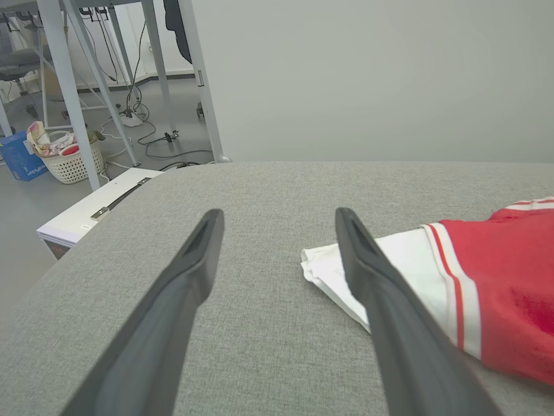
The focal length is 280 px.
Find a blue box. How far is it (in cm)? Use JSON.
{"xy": [26, 165], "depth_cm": 129.7}
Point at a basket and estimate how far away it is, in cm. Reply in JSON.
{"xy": [67, 168], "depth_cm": 121.6}
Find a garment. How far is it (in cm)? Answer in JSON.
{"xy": [541, 305], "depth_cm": 16.1}
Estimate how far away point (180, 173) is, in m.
0.45
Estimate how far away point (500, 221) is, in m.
0.24
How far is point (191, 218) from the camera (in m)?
0.33
